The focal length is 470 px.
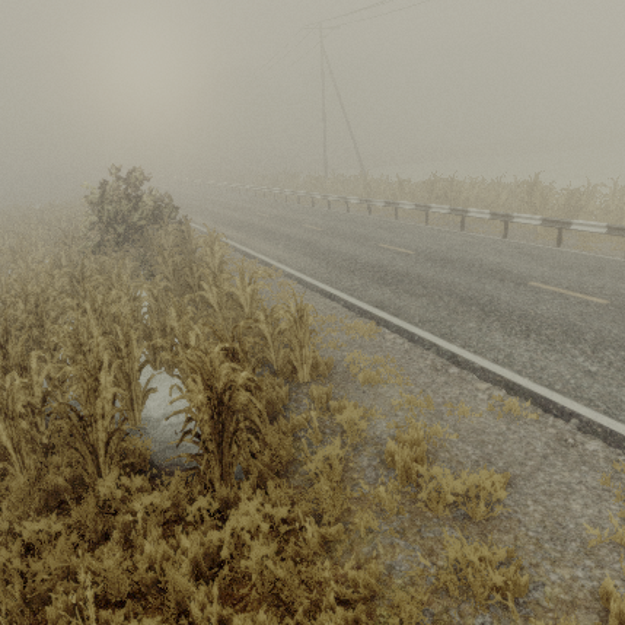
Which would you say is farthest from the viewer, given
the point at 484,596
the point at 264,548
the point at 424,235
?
the point at 424,235

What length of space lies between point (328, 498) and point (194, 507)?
4.78ft

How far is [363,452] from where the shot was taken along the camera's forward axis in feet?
20.2

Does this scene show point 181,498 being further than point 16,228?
No

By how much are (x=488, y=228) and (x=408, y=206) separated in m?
3.44

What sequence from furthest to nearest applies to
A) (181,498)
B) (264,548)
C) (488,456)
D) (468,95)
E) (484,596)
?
(468,95)
(488,456)
(181,498)
(264,548)
(484,596)

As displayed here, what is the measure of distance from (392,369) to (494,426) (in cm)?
191

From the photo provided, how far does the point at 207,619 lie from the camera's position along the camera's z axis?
160 inches

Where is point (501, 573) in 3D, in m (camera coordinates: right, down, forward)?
(1.57, 2.19, 4.16)

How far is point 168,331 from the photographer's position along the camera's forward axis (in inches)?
339

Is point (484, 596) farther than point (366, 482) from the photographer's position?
No

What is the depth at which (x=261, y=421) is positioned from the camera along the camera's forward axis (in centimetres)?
667

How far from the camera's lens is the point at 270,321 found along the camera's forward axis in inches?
291

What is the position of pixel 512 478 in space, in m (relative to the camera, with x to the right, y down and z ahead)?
(2.24, 1.88, 5.59)

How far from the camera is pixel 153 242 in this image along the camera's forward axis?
1504 centimetres

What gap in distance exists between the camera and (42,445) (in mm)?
6483

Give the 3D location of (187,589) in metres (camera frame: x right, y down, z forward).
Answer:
(-1.18, 2.56, 4.35)

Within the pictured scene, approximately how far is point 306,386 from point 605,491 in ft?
13.5

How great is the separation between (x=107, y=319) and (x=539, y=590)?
7598mm

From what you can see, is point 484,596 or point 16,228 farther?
point 16,228

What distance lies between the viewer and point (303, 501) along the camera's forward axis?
5.14 m
